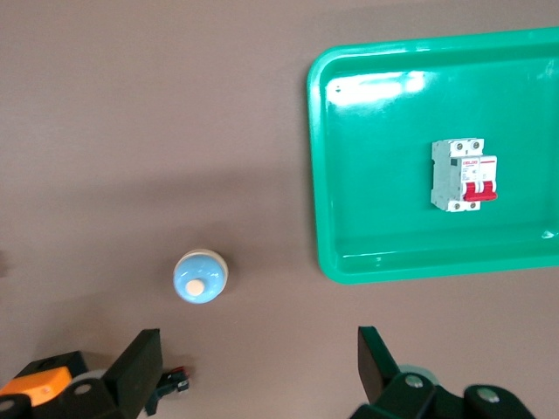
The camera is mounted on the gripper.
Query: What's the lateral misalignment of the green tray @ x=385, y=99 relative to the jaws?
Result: right 0.131 metres
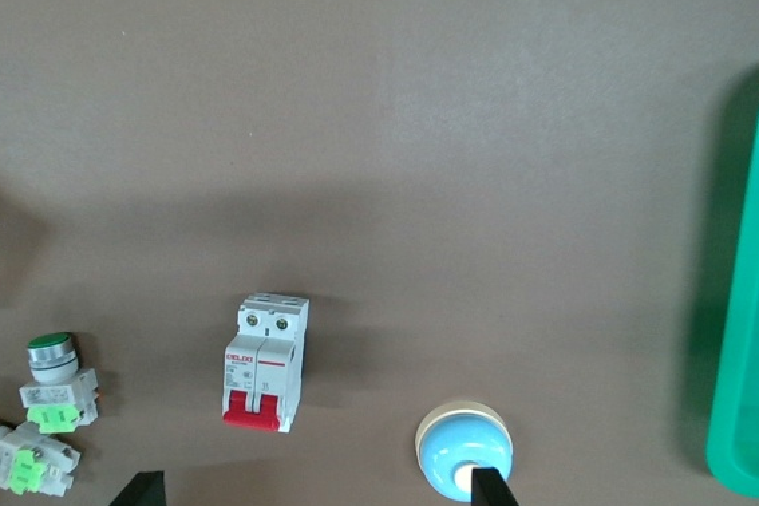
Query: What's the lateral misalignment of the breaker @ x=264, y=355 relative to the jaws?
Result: left 0.036 metres
